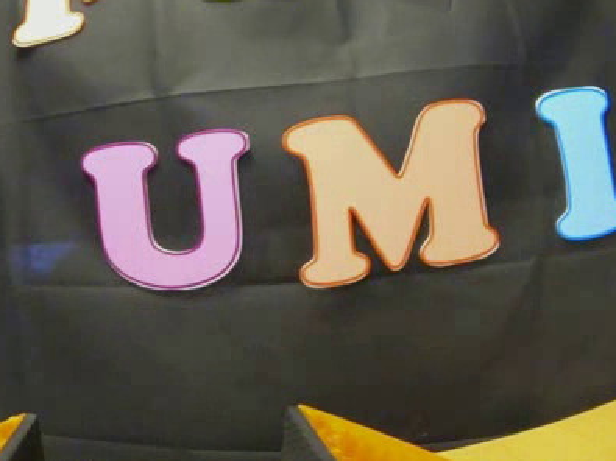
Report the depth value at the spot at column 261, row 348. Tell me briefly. Roughly 72.7 cm from the viewpoint.
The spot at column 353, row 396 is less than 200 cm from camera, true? yes
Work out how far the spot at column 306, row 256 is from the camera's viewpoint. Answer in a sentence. I'd estimate 72.5 cm.
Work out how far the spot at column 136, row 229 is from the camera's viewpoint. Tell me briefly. 73.7 cm, roughly.
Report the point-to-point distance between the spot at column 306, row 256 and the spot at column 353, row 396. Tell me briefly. About 26.1 cm.
